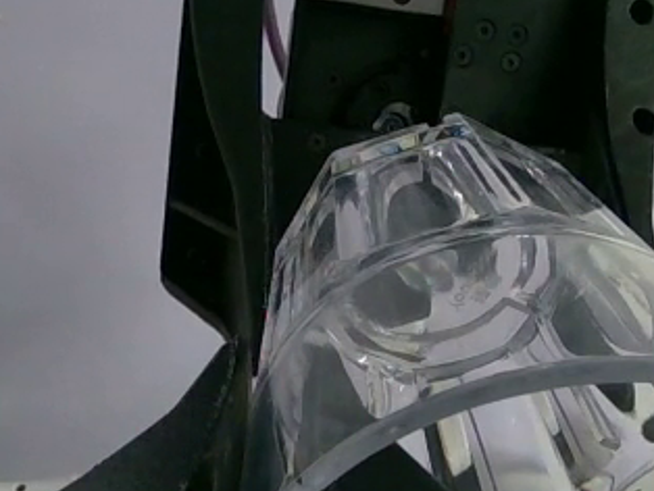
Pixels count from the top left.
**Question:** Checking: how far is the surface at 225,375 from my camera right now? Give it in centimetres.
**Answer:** 12.4 centimetres

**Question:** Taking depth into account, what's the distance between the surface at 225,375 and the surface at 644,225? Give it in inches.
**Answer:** 4.9 inches

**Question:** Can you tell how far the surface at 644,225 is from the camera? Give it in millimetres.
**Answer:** 202 millimetres

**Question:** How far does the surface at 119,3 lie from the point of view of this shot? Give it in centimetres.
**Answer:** 74.4 centimetres

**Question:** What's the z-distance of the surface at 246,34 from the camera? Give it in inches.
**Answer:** 7.9 inches

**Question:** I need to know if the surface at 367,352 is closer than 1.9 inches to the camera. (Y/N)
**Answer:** N

